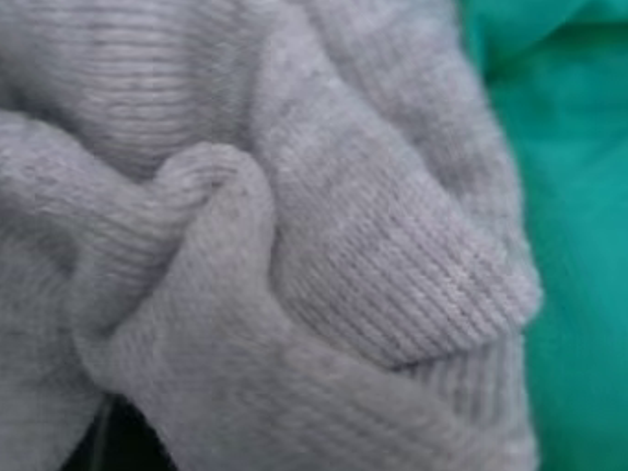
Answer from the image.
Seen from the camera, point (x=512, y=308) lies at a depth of 7 centimetres.
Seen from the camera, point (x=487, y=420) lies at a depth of 6 centimetres.
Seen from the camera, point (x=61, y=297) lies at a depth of 8 centimetres.
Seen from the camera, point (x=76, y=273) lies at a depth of 7 centimetres.
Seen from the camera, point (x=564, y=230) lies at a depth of 9 centimetres.
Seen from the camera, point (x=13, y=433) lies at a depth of 8 centimetres.
